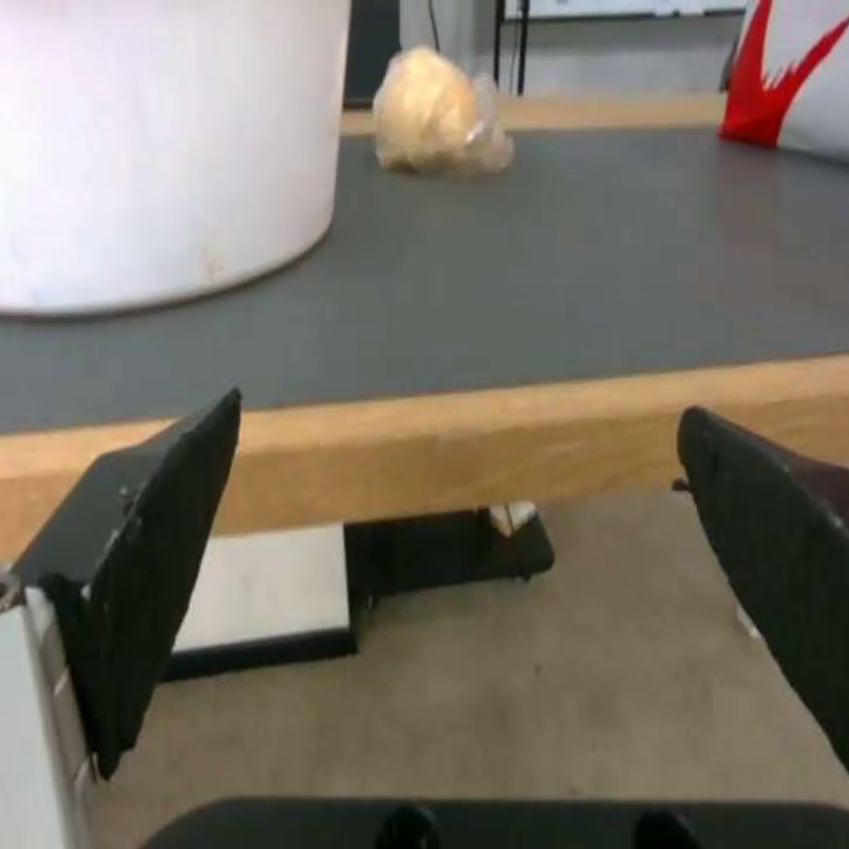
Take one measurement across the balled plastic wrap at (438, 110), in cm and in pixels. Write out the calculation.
Actual size ≈ 8.5 cm
Endpoints: (374, 110), (495, 110)
Size in the image = 495 - 374 = 121 px
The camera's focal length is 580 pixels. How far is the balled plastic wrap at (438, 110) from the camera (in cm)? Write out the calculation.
Depth = focal length * actual size / size in the image = 580 * 8.5 / 121 = 40.7 cm
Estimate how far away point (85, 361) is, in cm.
20.8
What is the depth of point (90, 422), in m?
0.182
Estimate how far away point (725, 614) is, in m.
1.221
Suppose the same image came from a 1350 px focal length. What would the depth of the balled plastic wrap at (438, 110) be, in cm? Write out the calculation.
Depth = focal length * actual size / size in the image = 1350 * 8.5 / 121 = 94.8 cm
